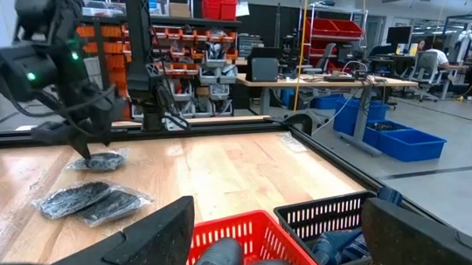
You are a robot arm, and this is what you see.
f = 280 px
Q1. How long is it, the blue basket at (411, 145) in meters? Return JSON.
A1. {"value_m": 0.64}

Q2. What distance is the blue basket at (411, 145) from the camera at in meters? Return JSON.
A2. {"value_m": 2.77}

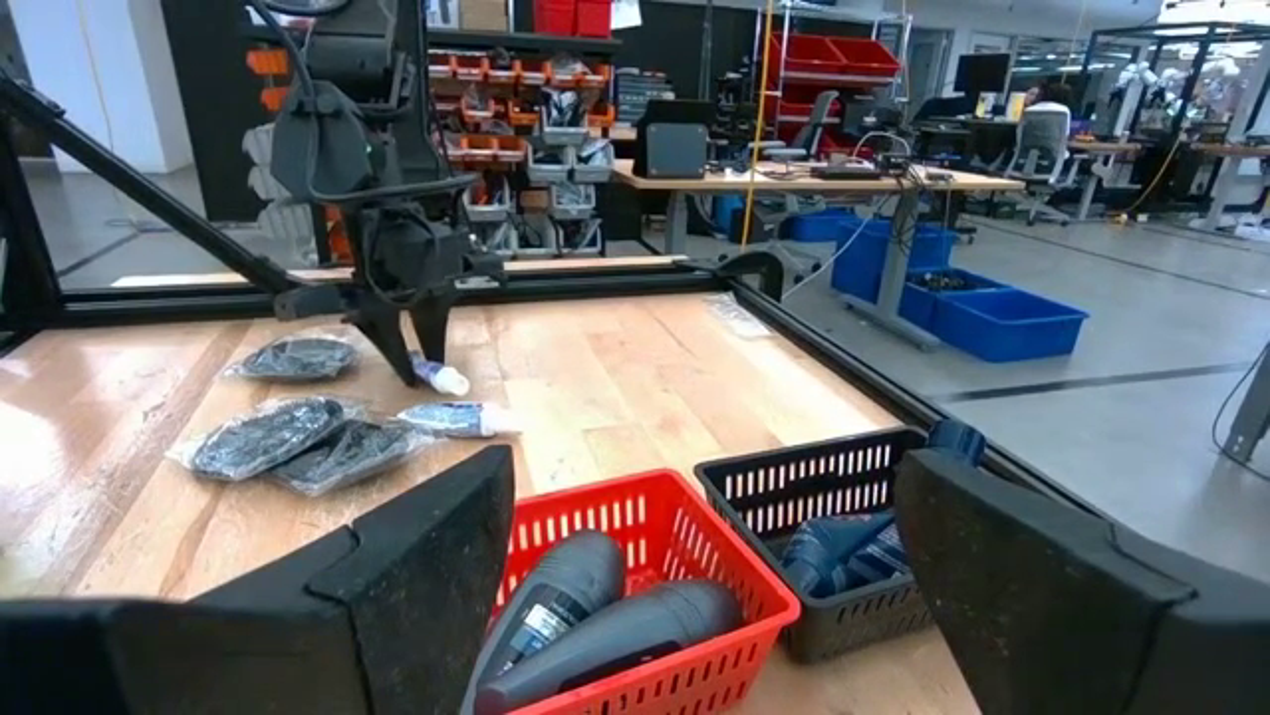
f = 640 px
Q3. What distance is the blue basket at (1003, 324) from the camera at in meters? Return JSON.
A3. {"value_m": 2.76}

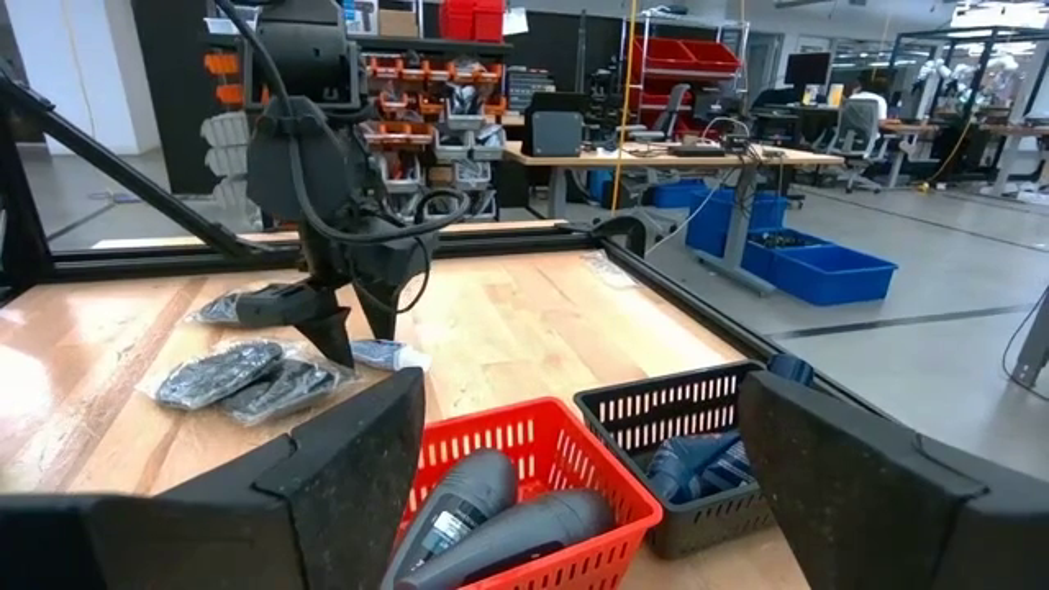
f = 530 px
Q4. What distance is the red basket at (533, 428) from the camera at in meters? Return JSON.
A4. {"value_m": 0.32}

